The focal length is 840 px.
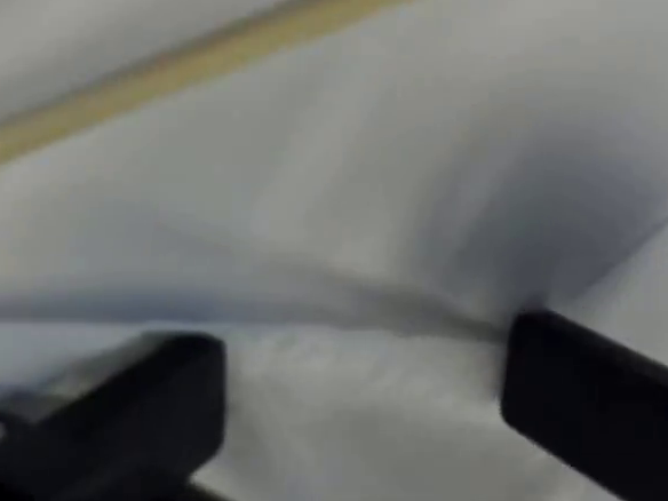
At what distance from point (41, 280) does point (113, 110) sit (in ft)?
0.103

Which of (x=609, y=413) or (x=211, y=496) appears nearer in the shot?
(x=211, y=496)

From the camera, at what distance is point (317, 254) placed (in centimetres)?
14.2

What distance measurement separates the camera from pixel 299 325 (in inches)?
5.84

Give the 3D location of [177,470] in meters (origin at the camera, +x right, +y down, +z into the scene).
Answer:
(-0.018, 0.025, 0.093)

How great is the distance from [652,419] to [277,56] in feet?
0.225

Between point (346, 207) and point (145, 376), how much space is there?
0.043m

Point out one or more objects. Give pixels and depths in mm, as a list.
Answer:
- wipe (360,406): 161 mm

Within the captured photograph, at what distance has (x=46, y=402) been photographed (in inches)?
5.51

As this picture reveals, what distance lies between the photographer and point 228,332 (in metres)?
0.145

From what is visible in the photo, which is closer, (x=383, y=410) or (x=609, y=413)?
(x=609, y=413)

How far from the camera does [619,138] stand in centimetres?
14.7

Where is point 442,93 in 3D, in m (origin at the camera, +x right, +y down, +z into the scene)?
(0.016, -0.024, 0.134)

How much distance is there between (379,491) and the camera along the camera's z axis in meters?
0.173

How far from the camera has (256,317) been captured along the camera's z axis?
0.145m

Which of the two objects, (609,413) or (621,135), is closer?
(609,413)

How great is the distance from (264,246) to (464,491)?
0.244 feet

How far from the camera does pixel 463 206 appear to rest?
14.5 cm
